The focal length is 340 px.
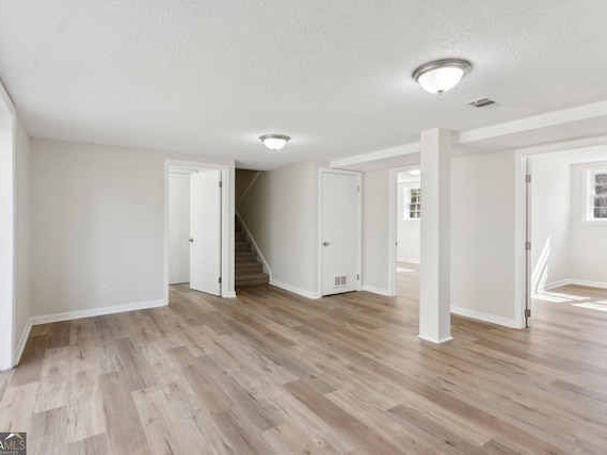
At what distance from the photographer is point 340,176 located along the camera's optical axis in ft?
18.6

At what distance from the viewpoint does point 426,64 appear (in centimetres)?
210

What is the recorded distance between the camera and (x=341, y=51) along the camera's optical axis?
196cm

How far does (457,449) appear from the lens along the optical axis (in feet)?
6.04

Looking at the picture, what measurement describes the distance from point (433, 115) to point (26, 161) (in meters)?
4.30

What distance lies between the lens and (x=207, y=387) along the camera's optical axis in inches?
99.0

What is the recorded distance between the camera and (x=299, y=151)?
15.7 feet

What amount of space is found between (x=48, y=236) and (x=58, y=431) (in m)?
2.93

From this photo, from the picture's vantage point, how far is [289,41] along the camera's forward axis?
1.84m

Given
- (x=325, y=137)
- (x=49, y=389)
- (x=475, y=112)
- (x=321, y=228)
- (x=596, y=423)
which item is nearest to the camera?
(x=596, y=423)

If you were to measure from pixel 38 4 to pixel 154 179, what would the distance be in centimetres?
337

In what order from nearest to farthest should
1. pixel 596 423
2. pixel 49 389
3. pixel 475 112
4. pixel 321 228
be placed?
pixel 596 423 → pixel 49 389 → pixel 475 112 → pixel 321 228

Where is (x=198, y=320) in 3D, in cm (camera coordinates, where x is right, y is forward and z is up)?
(-131, 419, -116)

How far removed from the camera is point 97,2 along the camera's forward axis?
4.97 feet

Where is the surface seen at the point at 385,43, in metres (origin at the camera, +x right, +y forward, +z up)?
(0.45, 1.86, 1.02)

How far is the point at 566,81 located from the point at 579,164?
5.37 m

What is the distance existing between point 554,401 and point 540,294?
4114 mm

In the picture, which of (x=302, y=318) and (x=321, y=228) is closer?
(x=302, y=318)

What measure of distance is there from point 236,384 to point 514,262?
3409mm

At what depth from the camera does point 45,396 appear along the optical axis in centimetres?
235

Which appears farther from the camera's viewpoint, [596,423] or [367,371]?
[367,371]

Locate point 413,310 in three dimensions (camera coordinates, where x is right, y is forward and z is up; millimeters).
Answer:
(1530, 4698, -1159)

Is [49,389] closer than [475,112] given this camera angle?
Yes
